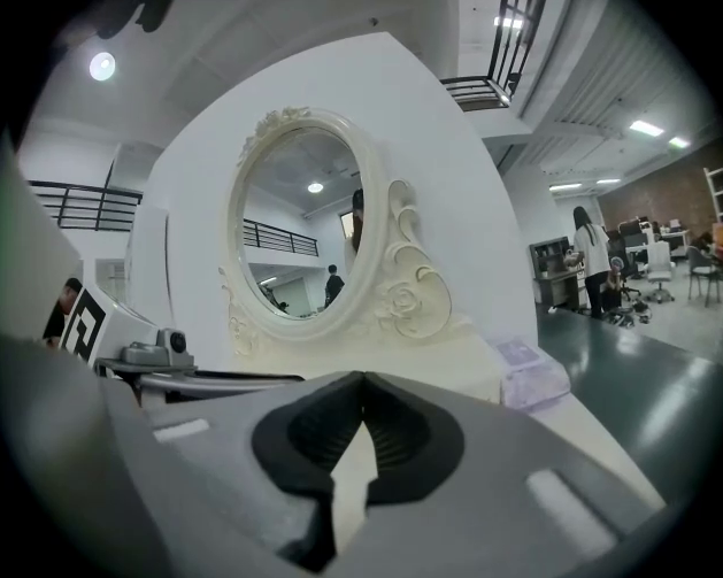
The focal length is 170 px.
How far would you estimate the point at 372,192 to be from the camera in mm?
317

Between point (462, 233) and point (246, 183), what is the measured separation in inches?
26.09

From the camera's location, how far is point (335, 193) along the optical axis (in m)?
0.403

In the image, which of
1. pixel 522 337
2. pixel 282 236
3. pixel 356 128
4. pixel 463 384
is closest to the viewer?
pixel 463 384

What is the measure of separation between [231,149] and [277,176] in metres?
0.327

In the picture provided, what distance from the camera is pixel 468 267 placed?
0.302 metres

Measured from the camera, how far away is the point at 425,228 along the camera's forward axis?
0.314m

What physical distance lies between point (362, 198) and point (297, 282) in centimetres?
27.7

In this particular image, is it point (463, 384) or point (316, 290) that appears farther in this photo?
point (316, 290)

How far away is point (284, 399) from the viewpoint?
0.063 m

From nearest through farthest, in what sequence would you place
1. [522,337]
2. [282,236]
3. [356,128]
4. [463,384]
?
[463,384], [522,337], [356,128], [282,236]

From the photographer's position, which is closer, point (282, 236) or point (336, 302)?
point (336, 302)

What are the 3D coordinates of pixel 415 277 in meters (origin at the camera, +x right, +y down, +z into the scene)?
(0.101, -0.021, 0.316)

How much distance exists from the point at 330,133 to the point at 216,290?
62.7cm

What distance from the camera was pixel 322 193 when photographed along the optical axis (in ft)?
1.375

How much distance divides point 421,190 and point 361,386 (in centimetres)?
35.7

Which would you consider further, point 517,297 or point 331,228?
point 331,228

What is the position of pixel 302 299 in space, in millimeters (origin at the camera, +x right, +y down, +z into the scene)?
(-157, 28, 453)

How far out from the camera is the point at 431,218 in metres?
0.311

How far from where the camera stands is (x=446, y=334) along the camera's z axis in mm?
302

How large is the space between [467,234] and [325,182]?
364 millimetres

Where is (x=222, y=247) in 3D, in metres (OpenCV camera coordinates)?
(-0.470, -0.139, 0.489)

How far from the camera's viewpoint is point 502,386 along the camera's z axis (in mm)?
180
